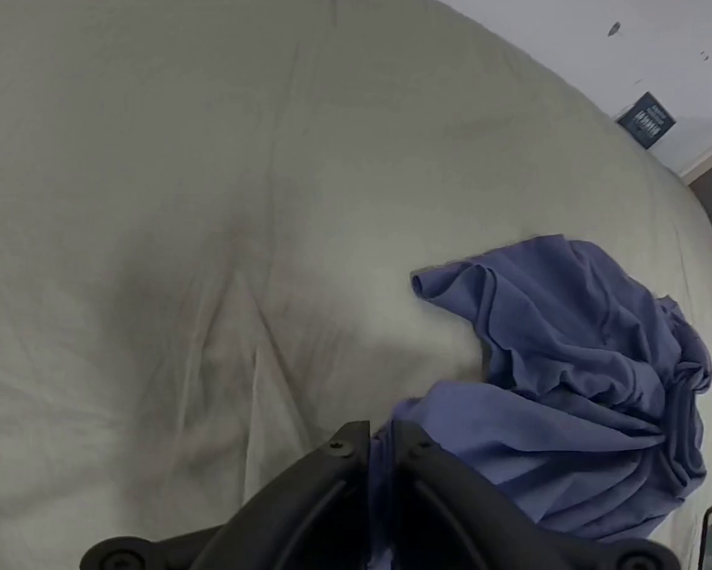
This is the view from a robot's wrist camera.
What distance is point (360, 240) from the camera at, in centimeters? It's roughly 23.6 centimeters from the lens.
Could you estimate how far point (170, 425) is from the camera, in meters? The depth is 0.155 meters.
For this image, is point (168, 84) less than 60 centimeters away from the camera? yes
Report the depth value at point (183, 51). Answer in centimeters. Approximately 25.3 centimeters.
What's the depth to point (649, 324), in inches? I'd estimate 10.2 inches.
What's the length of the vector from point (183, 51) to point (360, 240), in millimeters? That's roughly 247 millimeters.
